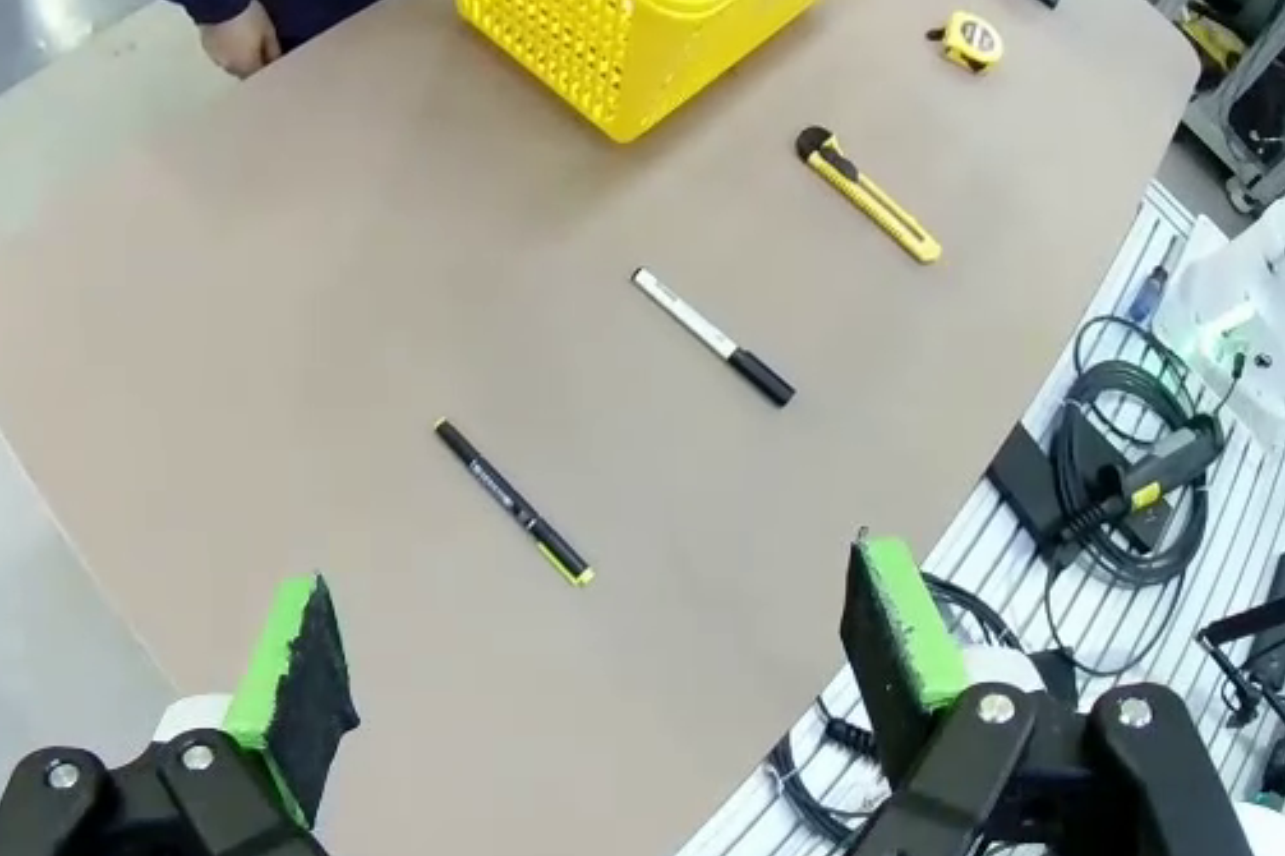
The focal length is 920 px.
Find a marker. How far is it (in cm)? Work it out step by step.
Position in the image: (724, 348)
Opposite edges: (637, 271), (789, 400)
Size in the image = sqrt((789 - 637)**2 + (400 - 271)**2) = 199 px
Real size ~ 13.7 cm
Depth = focal length * real size / size in the image = 920 * 13.7 / 199 = 63.3 cm
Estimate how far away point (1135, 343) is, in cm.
84.6
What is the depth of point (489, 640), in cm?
51.2
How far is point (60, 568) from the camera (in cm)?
128.6
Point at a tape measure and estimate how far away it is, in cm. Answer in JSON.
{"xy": [974, 44], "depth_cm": 78.8}
